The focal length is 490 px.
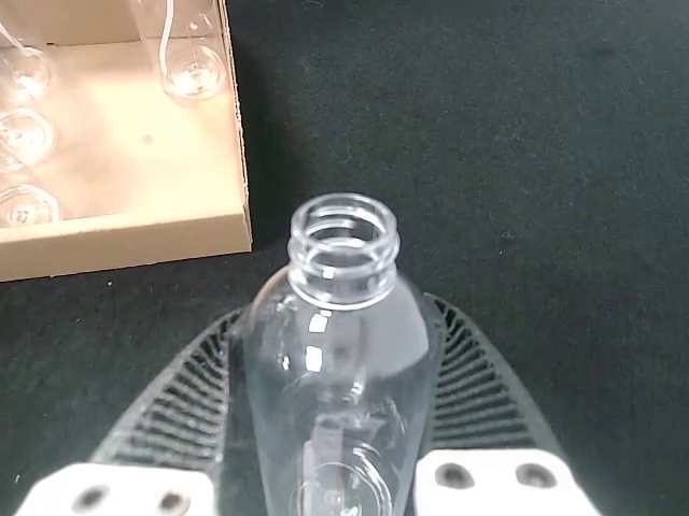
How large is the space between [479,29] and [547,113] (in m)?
0.07

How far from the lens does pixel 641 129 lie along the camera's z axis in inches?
11.75

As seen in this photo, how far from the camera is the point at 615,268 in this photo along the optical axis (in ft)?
0.87

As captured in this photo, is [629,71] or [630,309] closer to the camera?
[630,309]

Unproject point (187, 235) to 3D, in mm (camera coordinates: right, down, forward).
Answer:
(-70, -8, 227)

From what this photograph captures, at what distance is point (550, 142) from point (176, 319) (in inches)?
9.22

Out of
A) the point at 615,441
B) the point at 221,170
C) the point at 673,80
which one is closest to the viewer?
the point at 615,441

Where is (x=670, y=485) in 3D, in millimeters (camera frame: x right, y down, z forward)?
(155, 109, 227)

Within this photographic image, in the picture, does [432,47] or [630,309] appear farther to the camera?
[432,47]

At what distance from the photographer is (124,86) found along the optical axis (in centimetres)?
28.9

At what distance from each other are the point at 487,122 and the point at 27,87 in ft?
0.88

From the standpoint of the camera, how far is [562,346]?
24.8 centimetres

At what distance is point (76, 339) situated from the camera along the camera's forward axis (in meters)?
0.24

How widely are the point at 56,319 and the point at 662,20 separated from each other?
417 millimetres

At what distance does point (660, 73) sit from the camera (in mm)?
315

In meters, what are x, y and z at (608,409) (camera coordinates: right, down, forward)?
(0.131, 0.076, 0.238)

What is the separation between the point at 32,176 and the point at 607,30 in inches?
14.38

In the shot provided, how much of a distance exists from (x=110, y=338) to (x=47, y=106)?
143 mm

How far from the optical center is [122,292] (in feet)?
0.81

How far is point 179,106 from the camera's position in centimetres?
28.6

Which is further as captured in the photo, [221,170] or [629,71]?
[629,71]

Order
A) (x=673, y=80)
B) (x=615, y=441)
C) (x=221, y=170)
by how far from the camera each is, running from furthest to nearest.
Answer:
(x=673, y=80) > (x=221, y=170) > (x=615, y=441)

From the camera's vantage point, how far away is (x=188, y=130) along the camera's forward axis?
0.921 ft
